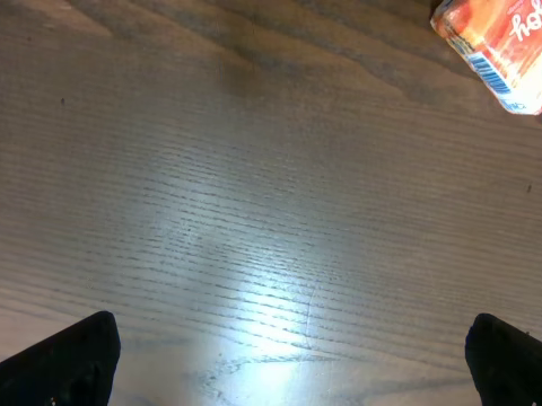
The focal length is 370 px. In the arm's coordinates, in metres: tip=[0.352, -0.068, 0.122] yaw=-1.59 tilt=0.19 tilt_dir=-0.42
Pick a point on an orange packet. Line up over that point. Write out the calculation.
Orange packet: at (527, 41)
Spot straight below the gripper: (272, 197)
Error right in the picture ≈ 0.123 m
Error up in the picture ≈ 0.086 m
Picture right, in the arm's axes = (cos(yaw), sin(yaw)) = (cos(-1.59), sin(-1.59)) = (-0.019, -1.000)
Picture up, in the arm's axes = (-sin(yaw), cos(yaw)) = (1.000, -0.019)
Move = error right · picture right + error up · picture up = 0.123 · (-0.019, -1.000) + 0.086 · (1.000, -0.019) = (0.084, -0.125) m
Target = tip + move = (0.352, -0.068) + (0.084, -0.125) = (0.436, -0.193) m
Length of the move = √(0.084² + (-0.125)²) = 0.151 m
Already lined up (within 0.02 m)? 0.151 ≥ 0.02, so no
